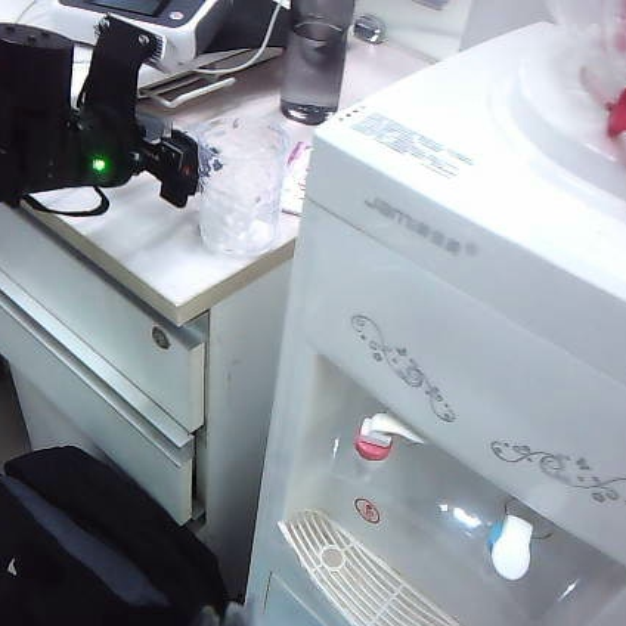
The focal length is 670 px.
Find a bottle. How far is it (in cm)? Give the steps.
Location: (316, 67)
Opposite edges: (283, 55), (344, 64)
Size in pixels = sqrt((344 - 283)^2 + (64 - 55)^2) = 62 px
True size: about 7.1 cm
Distance from the camera = focal length * true size / size in pixels = 670 * 7.1 / 62 = 76.7 cm
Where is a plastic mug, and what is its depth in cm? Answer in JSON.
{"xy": [242, 185], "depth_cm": 56.6}
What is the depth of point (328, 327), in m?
0.438
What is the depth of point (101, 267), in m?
0.627
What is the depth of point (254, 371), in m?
0.726
